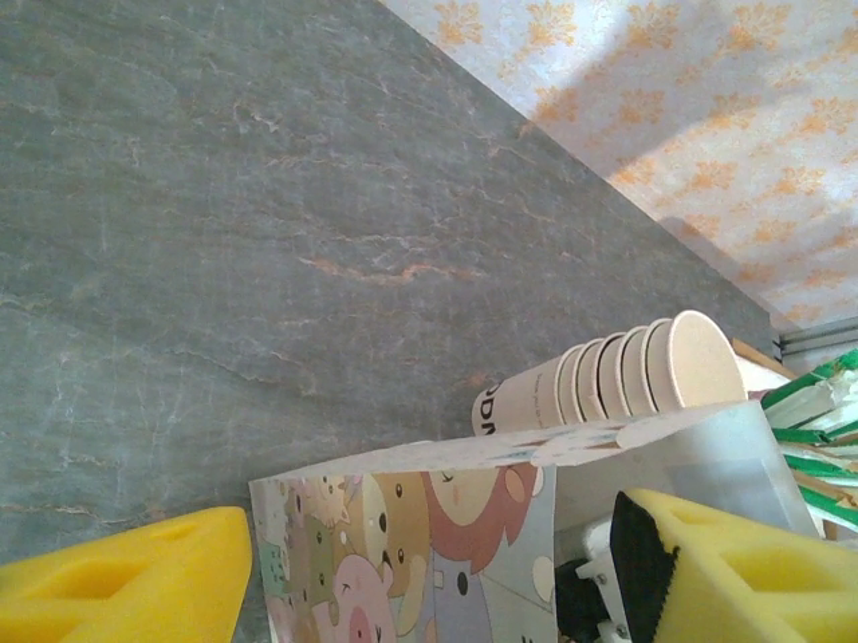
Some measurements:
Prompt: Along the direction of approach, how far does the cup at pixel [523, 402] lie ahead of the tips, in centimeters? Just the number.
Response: 26.6

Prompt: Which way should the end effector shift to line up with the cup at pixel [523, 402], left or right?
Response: right

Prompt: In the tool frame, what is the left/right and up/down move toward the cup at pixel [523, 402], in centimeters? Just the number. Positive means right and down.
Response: (7.1, 15.7)

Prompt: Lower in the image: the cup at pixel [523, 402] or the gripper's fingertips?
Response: the gripper's fingertips

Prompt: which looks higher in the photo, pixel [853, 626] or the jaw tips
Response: the jaw tips

